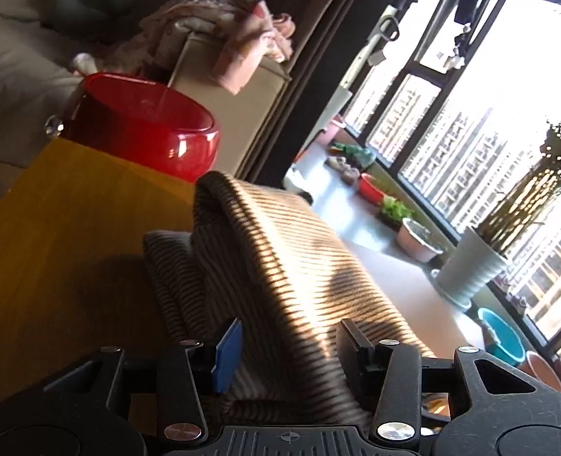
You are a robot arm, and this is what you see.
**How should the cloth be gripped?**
Gently pinch a fold and lift slowly.

**Depth reading at the point at (x=540, y=68)?**
Estimated at 1.88 m.

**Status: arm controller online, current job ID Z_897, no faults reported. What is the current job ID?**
Z_897

**Estimate how far from the lens the wooden table at (x=46, y=268) is.**
It's 0.20 m away.

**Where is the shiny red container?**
It is on the wooden table, behind the striped cloth.

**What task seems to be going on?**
The gripper seems to be picking up or folding a striped cloth.

